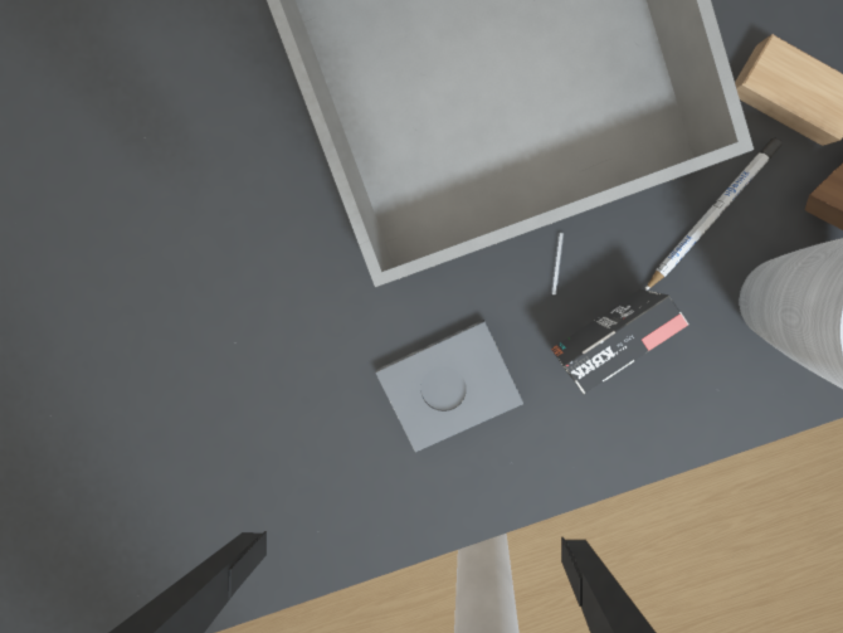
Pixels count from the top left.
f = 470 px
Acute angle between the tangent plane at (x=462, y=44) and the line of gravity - 90°
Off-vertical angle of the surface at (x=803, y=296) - 6°
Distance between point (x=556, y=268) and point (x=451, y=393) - 0.123 meters
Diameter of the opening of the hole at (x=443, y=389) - 0.035 meters
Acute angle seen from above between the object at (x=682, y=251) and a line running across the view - 51°
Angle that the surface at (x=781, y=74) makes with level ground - 0°
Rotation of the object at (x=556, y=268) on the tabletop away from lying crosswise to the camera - 85°
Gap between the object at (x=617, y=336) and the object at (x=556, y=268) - 0.033 meters
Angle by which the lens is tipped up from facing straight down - 10°
